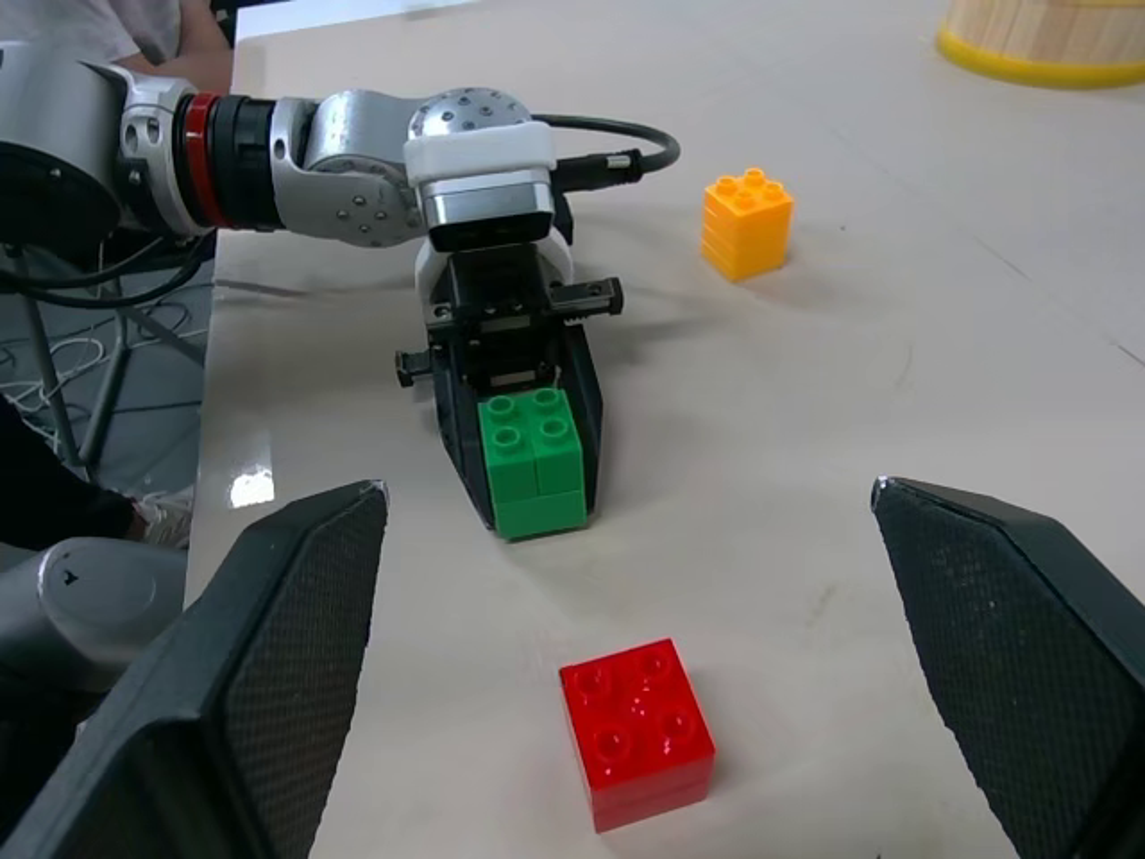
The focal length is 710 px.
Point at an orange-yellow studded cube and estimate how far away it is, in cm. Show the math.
Pixel: (748, 210)
Edges: (743, 277), (751, 168)
Size in pixels = √((751 - 743)² + (277 - 168)²) = 109 px
True size ≈ 5.4 cm
Distance from the camera = focal length · true size / size in pixels = 710 · 5.4 / 109 = 35.2 cm
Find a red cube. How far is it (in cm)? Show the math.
Pixel: (646, 750)
Edges: (617, 654), (661, 811)
Size in pixels = √((661 - 617)² + (811 - 654)²) = 163 px
True size ≈ 4.1 cm
Distance from the camera = focal length · true size / size in pixels = 710 · 4.1 / 163 = 17.9 cm
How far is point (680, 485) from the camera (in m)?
0.261
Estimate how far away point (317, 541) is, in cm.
7.6
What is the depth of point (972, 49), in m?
0.493
